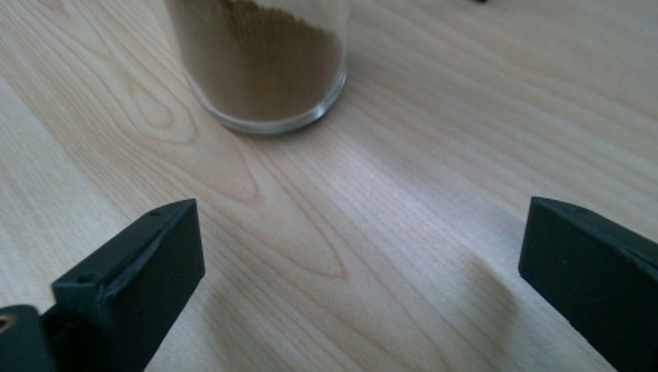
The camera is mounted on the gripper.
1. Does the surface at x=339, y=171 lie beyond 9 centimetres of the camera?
yes
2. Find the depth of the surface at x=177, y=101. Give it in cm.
17.5 centimetres.
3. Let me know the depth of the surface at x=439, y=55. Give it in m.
That's 0.194 metres.
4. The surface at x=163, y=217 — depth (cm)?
About 8.1 centimetres.
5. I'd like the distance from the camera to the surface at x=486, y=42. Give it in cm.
About 19.9 centimetres.
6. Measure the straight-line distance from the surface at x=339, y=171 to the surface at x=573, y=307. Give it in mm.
roughly 98 millimetres
